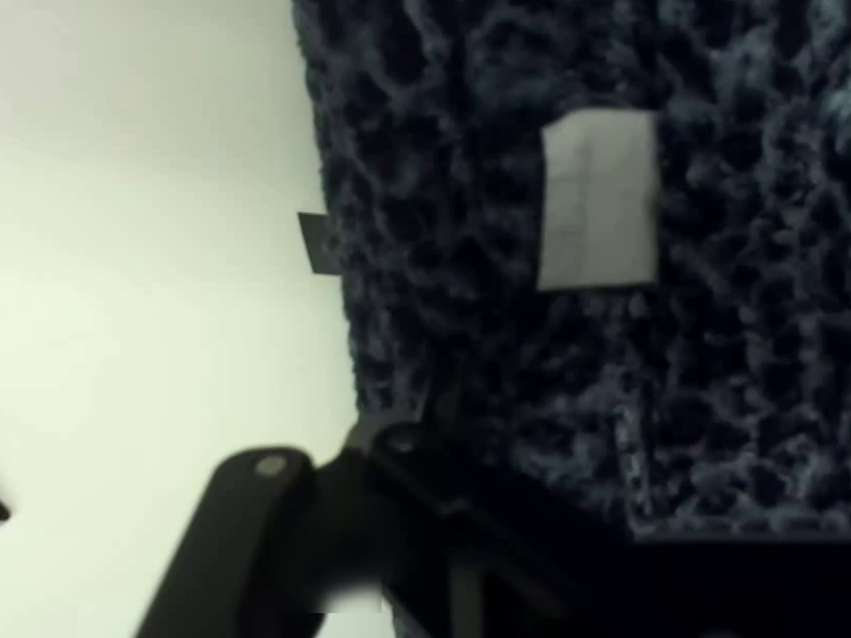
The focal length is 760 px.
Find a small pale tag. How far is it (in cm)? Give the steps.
Position in the image: (599, 199)
Edge pixels: (543, 198), (657, 201)
Size in pixels = √((657 − 543)² + (201 − 198)²) = 114 px
True size ≈ 2.2 cm
Distance from the camera = focal length × true size / size in pixels = 760 × 2.2 / 114 = 14.7 cm
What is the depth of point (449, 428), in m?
0.129
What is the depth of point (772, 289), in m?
0.148
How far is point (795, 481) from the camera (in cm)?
16.0
